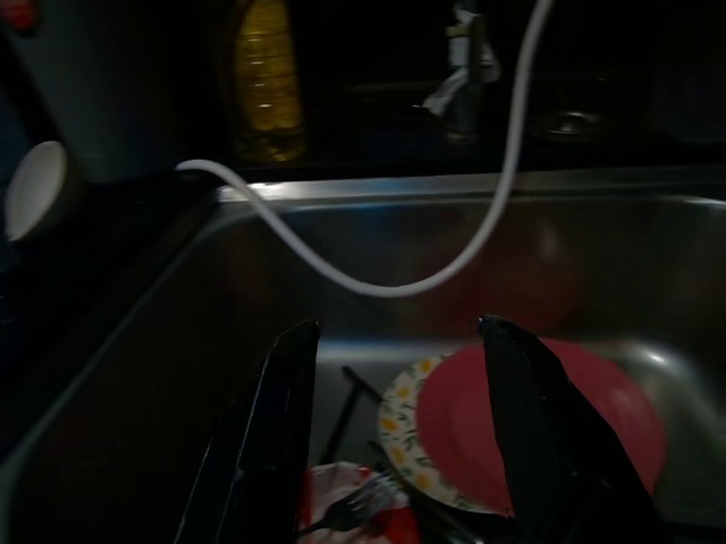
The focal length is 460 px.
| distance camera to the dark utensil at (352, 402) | 18.7 in. |
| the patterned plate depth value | 17.2 in. |
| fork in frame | Yes. |
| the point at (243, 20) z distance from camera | 16.9 in. |
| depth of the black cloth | Not in the image. |
